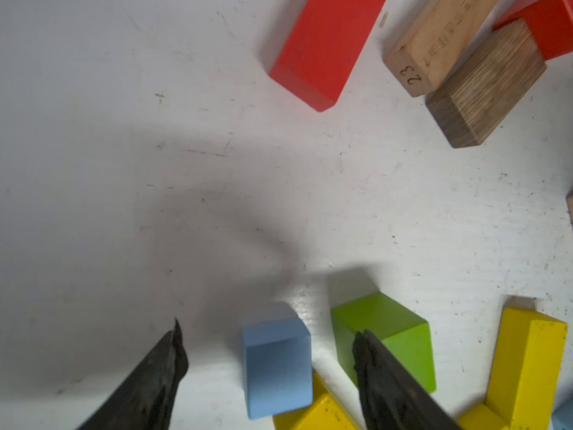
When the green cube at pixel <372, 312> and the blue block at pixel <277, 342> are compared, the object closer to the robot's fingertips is the blue block.
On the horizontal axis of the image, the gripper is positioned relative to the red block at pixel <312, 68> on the left.
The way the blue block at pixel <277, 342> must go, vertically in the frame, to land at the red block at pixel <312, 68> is up.
